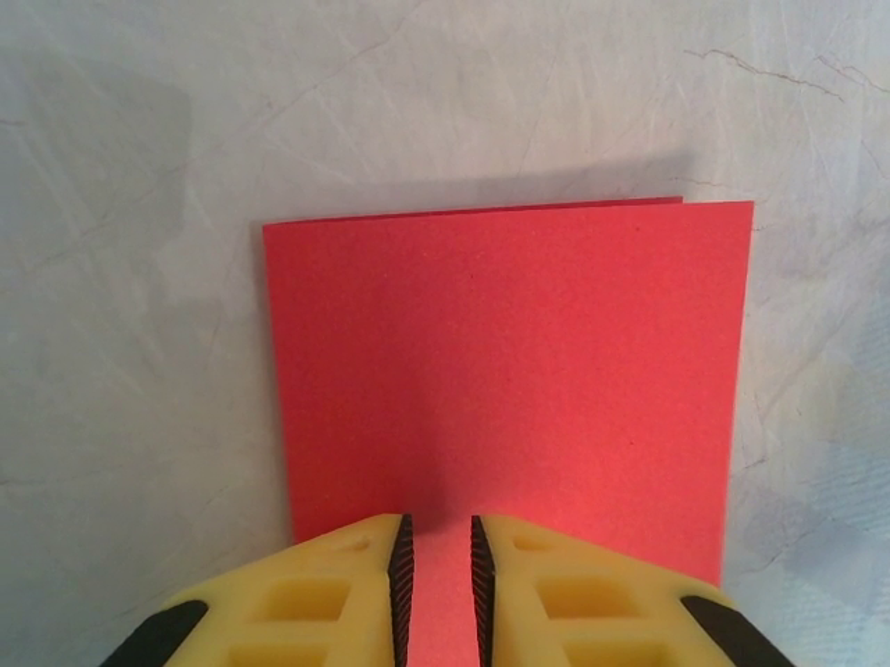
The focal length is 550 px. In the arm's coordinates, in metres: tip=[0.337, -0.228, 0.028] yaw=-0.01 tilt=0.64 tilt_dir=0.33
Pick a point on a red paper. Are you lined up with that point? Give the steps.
Red paper: pixel (526, 361)
Going straight down, the gripper lands at: (425, 528)
Gap right in the picture ≈ 0.020 m
Gap up in the picture ≈ 0.028 m
Picture right, in the arm's axes = (cos(yaw), sin(yaw)) = (cos(-0.01), sin(-0.01)) = (1.000, -0.010)
Picture up, in the arm's axes = (-sin(yaw), cos(yaw)) = (0.010, 1.000)
Move = gap right × picture right + gap up × picture up = 0.020 × (1.000, -0.010) + 0.028 × (0.010, 1.000) = (0.020, 0.028) m
Target = tip + move = (0.337, -0.228) + (0.020, 0.028) = (0.357, -0.200) m
Length of the move = √(0.020² + 0.028²) = 0.034 m
Lined up (within 0.02 m)? 0.034 ≥ 0.02, so no
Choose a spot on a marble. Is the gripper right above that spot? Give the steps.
Marble: pixel (168, 125)
Going straight down, the gripper lands at: (425, 528)
Gap right in the picture ≈ -0.034 m
Gap up in the picture ≈ 0.066 m
Picture right, in the arm's axes = (cos(yaw), sin(yaw)) = (cos(-0.01), sin(-0.01)) = (1.000, -0.010)
Picture up, in the arm's axes = (-sin(yaw), cos(yaw)) = (0.010, 1.000)
Move = gap right × picture right + gap up × picture up = -0.034 × (1.000, -0.010) + 0.066 × (0.010, 1.000) = (-0.033, 0.066) m
Target = tip + move = (0.337, -0.228) + (-0.033, 0.066) = (0.304, -0.162) m
Length of the move = √((-0.033)² + 0.066²) = 0.074 m
Lined up (within 0.02 m)? 0.074 ≥ 0.02, so no
